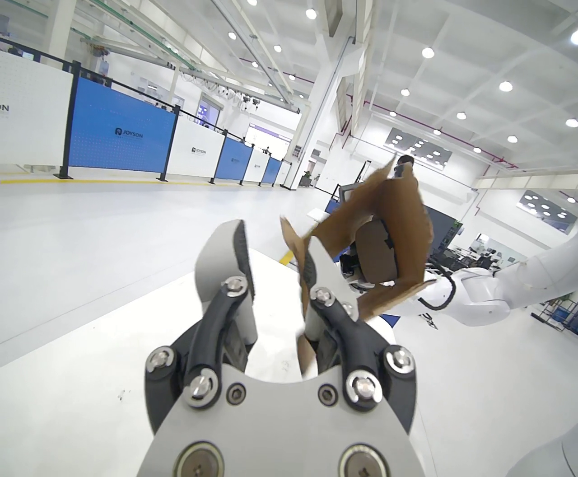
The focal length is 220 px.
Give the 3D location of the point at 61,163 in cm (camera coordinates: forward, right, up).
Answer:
(216.4, -237.1, 87.6)

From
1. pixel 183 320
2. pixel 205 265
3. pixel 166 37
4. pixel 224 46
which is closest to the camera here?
pixel 205 265

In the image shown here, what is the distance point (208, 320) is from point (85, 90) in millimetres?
3223

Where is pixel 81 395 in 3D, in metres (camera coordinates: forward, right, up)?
(0.245, -0.249, -0.188)

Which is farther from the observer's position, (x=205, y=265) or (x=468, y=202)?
(x=468, y=202)

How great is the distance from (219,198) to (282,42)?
4.499 meters

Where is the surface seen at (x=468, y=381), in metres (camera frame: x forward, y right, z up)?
(1.875, 1.758, -1.278)

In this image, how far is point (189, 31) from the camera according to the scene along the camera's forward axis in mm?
4883

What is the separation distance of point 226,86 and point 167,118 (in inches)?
147.85

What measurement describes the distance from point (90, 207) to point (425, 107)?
22.980ft

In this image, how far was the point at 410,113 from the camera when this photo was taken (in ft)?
19.158

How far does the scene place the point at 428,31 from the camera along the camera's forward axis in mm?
3069

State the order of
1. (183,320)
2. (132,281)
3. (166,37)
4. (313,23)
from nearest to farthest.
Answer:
(183,320)
(132,281)
(313,23)
(166,37)

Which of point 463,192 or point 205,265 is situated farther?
point 463,192

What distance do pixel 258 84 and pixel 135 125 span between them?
4.674 m

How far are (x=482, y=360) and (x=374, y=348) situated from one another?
3.507m

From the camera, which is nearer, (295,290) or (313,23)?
(295,290)

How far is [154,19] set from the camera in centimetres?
432.8

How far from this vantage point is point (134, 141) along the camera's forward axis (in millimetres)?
2782

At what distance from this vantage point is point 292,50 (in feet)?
17.327

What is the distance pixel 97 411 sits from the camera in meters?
0.238

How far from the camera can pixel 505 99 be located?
3.450m

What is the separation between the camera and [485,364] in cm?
226.6
